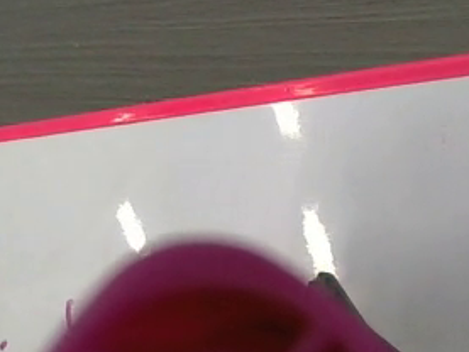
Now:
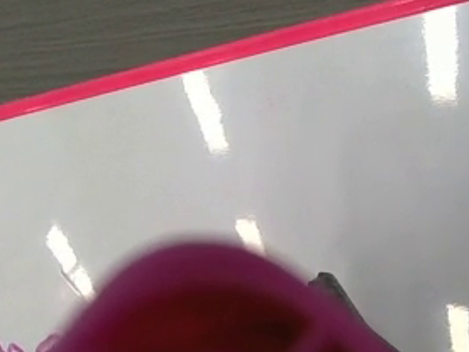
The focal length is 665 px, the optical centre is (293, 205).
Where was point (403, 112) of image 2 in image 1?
out of view
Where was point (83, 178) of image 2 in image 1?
[206, 198]
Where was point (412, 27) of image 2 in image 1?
out of view
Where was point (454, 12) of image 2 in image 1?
out of view
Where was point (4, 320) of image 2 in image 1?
hidden
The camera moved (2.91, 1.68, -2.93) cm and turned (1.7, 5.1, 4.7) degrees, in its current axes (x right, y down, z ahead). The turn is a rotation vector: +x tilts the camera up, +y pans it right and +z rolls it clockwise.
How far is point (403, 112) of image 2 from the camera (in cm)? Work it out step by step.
Same point in image 1: out of view, so can't triangulate
Estimated depth ≈ 19.2 cm
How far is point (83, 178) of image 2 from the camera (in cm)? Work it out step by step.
Same point in image 1: (206, 198)
Lens distortion: small
Corrected for the turn = (206, 198) rotated by (-1.7, -5.1, -4.7) degrees = (145, 227)
Disparity in x = 145 - 83 = 62 px
Pixels from centre = 145 - 293 = -148 px
Depth = (focal length · move right - pixels from centre · move ahead) / disparity = (665 · 2.91 - (-148) · (-2.93)) / 62 = (1935.15 - 433.64) / 62 = 1501.51 / 62 = 24.2 cm
